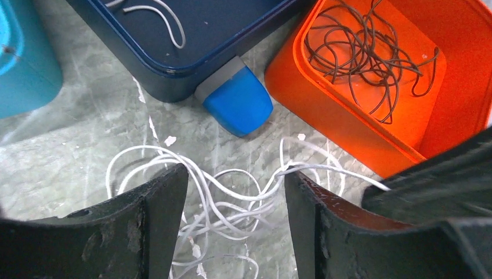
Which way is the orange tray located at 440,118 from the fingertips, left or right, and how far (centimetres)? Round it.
21 cm right
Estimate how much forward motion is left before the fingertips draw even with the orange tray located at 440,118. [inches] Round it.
4 in
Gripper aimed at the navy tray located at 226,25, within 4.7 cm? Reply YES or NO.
YES
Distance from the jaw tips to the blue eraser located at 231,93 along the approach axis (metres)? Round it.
0.06 m
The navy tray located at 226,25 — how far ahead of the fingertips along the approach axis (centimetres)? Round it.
13 cm
